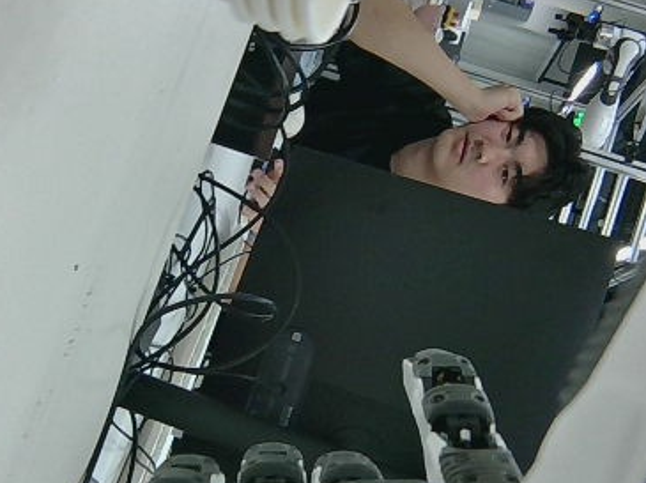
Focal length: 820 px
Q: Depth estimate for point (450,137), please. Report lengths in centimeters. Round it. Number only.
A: 143
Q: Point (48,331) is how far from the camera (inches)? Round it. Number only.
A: 15
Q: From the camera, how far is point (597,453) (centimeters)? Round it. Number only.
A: 9
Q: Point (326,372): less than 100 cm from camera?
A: yep
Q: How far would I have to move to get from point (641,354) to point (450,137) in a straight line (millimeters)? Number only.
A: 1372
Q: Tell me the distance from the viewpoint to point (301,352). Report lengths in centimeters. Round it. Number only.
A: 74
